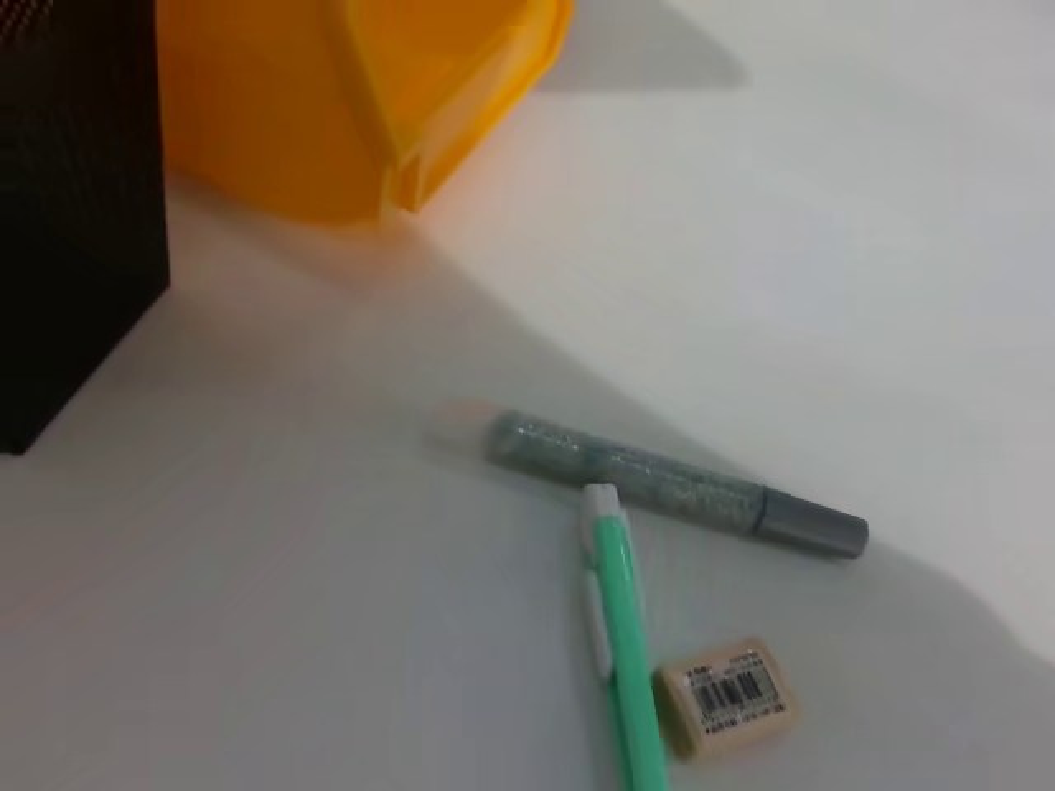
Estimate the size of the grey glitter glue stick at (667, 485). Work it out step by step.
Real size ~ 13.1 cm
Endpoints: (438, 417), (866, 545)
Size in pixels = sqrt((866 - 438)**2 + (545 - 417)**2) = 447 px
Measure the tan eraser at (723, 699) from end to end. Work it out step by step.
Real size ~ 3.4 cm
Endpoints: (660, 720), (782, 680)
Size in pixels = sqrt((782 - 660)**2 + (720 - 680)**2) = 128 px
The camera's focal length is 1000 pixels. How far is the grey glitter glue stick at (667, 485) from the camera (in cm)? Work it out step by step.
Distance from the camera = focal length * real size / size in pixels = 1000 * 13.1 / 447 = 29.3 cm
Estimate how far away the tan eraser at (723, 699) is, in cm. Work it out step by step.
Distance from the camera = focal length * real size / size in pixels = 1000 * 3.4 / 128 = 26.6 cm
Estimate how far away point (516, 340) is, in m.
0.320
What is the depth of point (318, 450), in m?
0.279
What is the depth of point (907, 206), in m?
0.413
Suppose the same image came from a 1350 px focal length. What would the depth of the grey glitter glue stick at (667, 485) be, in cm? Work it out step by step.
Distance from the camera = focal length * real size / size in pixels = 1350 * 13.1 / 447 = 39.6 cm
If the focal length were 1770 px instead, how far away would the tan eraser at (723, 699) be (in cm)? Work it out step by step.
Distance from the camera = focal length * real size / size in pixels = 1770 * 3.4 / 128 = 47.0 cm
